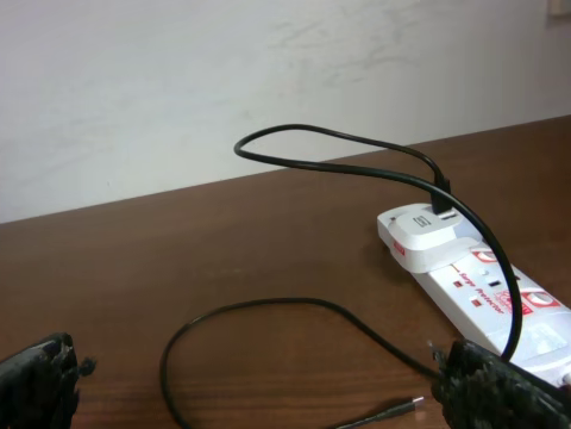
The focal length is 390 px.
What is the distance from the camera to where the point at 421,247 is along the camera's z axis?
307mm

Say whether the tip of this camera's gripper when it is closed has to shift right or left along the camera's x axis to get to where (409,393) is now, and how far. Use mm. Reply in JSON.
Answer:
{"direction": "right", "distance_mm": 87}

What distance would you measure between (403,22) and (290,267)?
0.365 m

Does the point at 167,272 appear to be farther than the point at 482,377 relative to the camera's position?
Yes

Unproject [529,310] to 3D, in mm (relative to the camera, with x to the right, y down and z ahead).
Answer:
(163, 64, 266)

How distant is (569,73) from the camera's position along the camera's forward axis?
1.806 feet

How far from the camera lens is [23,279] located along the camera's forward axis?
0.496 meters

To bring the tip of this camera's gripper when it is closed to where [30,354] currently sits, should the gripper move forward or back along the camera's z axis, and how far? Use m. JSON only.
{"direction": "back", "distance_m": 0.019}

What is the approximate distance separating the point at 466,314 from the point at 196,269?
0.275 m

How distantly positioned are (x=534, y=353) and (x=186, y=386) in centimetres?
24.1

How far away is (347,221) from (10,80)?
54.5 centimetres

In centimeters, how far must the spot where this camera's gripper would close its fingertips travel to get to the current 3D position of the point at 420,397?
20.1

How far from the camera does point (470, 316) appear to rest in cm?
27.3

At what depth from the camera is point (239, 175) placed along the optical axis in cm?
63.2

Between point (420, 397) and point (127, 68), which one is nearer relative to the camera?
point (420, 397)

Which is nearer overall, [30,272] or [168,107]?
[30,272]

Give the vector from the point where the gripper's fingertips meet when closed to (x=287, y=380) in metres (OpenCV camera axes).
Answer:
(0.006, 0.088, 0.192)

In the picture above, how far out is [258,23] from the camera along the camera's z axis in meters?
0.520

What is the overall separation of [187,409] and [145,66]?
0.466 m

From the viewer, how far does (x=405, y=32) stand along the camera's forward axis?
1.725 ft

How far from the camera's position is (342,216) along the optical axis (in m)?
0.465

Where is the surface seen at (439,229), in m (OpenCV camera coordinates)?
(0.120, 0.012, 0.309)

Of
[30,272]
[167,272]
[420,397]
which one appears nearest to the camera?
[420,397]

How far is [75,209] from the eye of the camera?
0.670 m

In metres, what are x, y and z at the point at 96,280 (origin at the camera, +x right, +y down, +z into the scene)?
(-0.229, 0.080, 0.455)

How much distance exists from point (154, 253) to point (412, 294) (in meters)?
0.312

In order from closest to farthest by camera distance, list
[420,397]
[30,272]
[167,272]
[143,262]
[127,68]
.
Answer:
[420,397] → [167,272] → [143,262] → [30,272] → [127,68]
